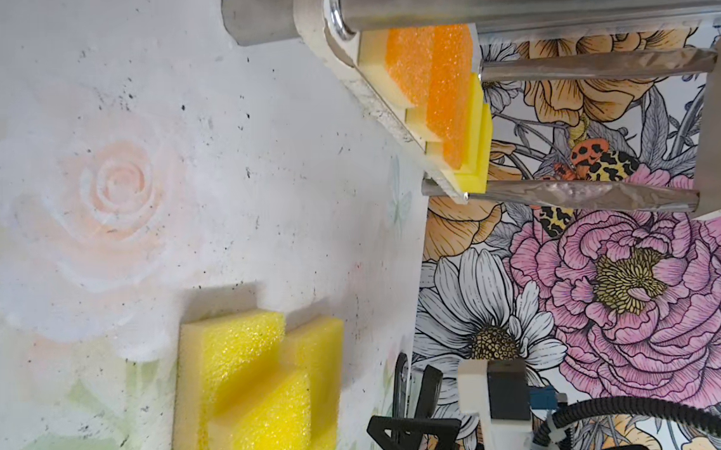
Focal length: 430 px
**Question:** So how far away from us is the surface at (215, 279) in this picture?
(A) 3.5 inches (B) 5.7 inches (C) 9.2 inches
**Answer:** (C)

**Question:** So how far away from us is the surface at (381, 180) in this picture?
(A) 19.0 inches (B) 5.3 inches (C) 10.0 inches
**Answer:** (A)

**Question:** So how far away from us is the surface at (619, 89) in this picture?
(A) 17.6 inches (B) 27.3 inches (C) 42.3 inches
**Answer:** (B)

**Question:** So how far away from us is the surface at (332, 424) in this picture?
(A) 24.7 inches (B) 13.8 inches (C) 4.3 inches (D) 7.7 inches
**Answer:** (B)

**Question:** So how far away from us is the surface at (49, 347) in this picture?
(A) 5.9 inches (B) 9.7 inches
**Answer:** (A)

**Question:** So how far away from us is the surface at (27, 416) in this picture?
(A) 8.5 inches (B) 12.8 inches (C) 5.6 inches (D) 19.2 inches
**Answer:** (C)

